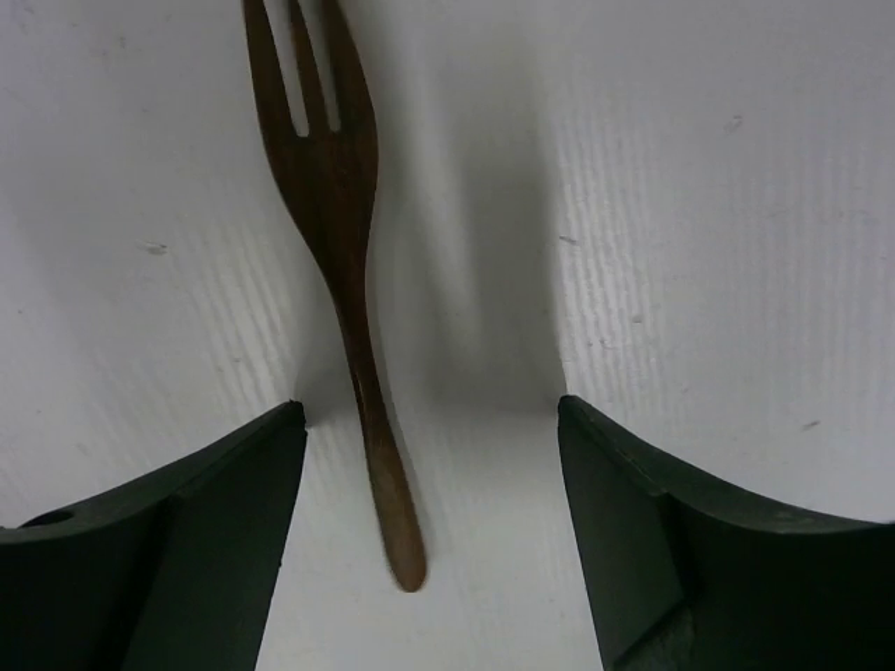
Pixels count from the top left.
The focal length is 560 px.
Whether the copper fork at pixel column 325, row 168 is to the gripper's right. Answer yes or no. No
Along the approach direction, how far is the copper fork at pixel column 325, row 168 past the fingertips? 3.0 cm
